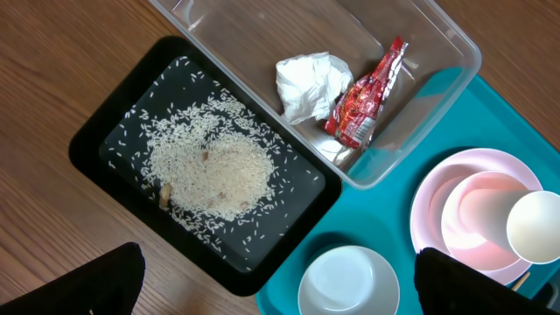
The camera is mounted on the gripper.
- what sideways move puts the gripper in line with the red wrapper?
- right by 0.103 m
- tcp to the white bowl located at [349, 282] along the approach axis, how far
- about 0.191 m
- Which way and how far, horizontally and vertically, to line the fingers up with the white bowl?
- right by 0.090 m and down by 0.236 m
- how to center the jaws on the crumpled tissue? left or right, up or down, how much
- right by 0.031 m and up by 0.008 m
